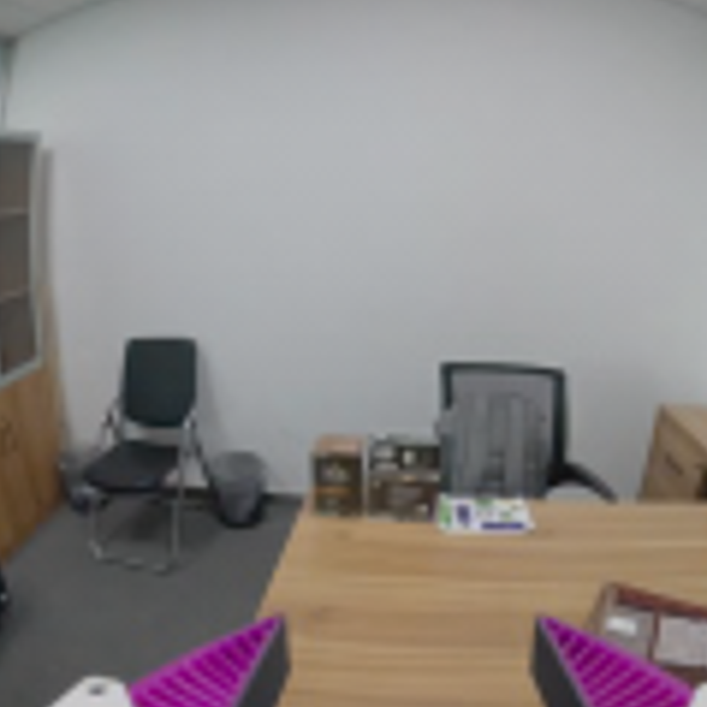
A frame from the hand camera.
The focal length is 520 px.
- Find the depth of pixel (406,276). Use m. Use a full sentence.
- From the lens, pixel (406,276) is about 2.02 meters away.
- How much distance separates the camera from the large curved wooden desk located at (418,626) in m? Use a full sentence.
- From where the picture was taken, the large curved wooden desk located at (418,626) is about 0.70 meters away.
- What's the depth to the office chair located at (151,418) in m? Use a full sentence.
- The depth at the office chair located at (151,418) is 2.14 meters.
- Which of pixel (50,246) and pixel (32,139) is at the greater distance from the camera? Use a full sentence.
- Checking pixel (50,246) against pixel (32,139), the farther from the camera turns out to be pixel (50,246).
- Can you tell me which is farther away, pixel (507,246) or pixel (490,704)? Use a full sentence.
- Comparing how far pixel (507,246) and pixel (490,704) are from the camera, the farther is pixel (507,246).
